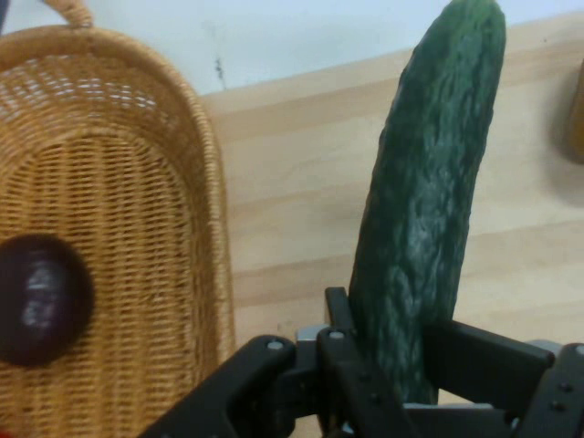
**Which is at less depth: the board at pixel column 292, row 227 or the spot at pixel column 371, row 219?**
The spot at pixel column 371, row 219

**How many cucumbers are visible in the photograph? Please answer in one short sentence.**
There is one cucumber visible.

**camera to the dark purple onion-like vegetable at pixel column 41, row 297 distance pls**
Approx. 12.8 inches

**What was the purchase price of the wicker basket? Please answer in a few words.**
The photograph cannot show this.

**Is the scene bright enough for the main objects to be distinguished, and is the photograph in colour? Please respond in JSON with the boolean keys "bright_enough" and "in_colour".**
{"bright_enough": true, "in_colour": true}

